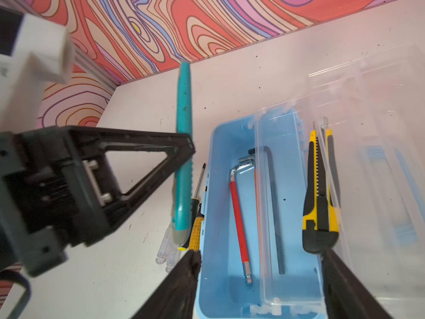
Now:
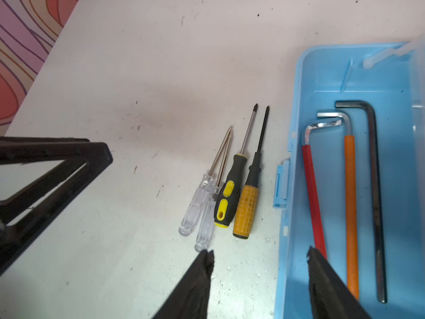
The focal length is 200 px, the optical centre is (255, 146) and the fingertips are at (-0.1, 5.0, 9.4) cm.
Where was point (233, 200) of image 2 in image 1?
[189, 229]
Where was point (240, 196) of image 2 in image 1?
[193, 225]
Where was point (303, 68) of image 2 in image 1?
[214, 136]
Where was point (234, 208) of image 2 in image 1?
[189, 234]
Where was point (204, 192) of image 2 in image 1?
[171, 229]
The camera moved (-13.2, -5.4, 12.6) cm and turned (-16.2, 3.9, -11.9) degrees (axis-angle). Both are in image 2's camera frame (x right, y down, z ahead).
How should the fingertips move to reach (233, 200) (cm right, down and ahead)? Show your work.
In image 1: (189, 229)
Lens distortion: small
Corrected for the turn = (189, 229) rotated by (16.2, -3.9, 11.9) degrees = (169, 154)
Disparity in x = 169 − 233 = -64 px
Pixels from centre = 169 − 255 = -86 px
Depth = (focal length × move right − pixels from centre × move ahead) ÷ disparity = (200 × (-13.2) − (-86) × 12.6) ÷ (-64) = (-2640 − (-1083.6)) ÷ (-64) = -1556.4 ÷ (-64) = 24.3 cm
Right of the camera ≈ -2.7 cm
Down from the camera ≈ 6.2 cm
From the fingertips = (right, down, depth) − fingertips = (-2.7, 6.2, 24.3) − (-0.1, 5.0, 9.4) = (-2.6, 1.2, 14.9) cm
Is that point where the fingertips would close? no
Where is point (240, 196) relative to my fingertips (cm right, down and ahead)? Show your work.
In image 1: (193, 225)
Lens distortion: small
Corrected for the turn = (193, 225) rotated by (16.2, -3.9, 11.9) degrees = (173, 151)
Disparity in x = 173 − 240 = -67 px
Pixels from centre = 173 − 255 = -82 px
Depth = (focal length × move right − pixels from centre × move ahead) ÷ disparity = (200 × (-13.2) − (-82) × 12.6) ÷ (-67) = (-2640 − (-1033.2)) ÷ (-67) = -1606.8 ÷ (-67) = 24.0 cm
Right of the camera ≈ -1.7 cm
Down from the camera ≈ 5.6 cm
From the fingertips = (right, down, depth) − fingertips = (-1.7, 5.6, 24.0) − (-0.1, 5.0, 9.4) = (-1.6, 0.6, 14.6) cm
Is that point where the fingertips would close? no
